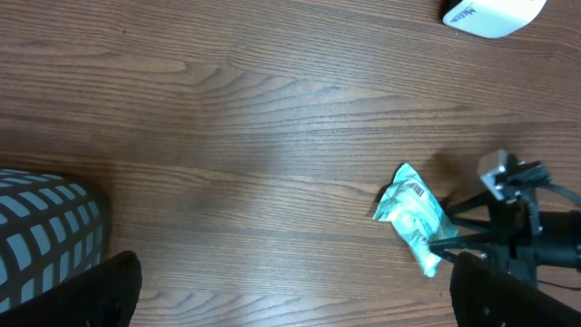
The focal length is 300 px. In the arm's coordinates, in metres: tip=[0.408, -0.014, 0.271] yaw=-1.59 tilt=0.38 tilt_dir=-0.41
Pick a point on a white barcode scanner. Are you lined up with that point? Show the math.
White barcode scanner: at (488, 18)
Where the gripper would land: (257, 167)
Offset right in the picture ≈ 0.267 m
Offset up in the picture ≈ 0.180 m
Picture right, in the arm's axes = (cos(yaw), sin(yaw)) = (cos(-1.59), sin(-1.59)) = (-0.019, -1.000)
Picture up, in the arm's axes = (-sin(yaw), cos(yaw)) = (1.000, -0.019)
Move = offset right * picture right + offset up * picture up = 0.267 * (-0.019, -1.000) + 0.180 * (1.000, -0.019) = (0.175, -0.270) m
Goal = tip + move = (0.408, -0.014) + (0.175, -0.270) = (0.583, -0.284) m
Length of the move = sqrt(0.175^2 + (-0.270)^2) = 0.322 m
Lined up (within 0.02 m)? 0.322 >= 0.02, so no
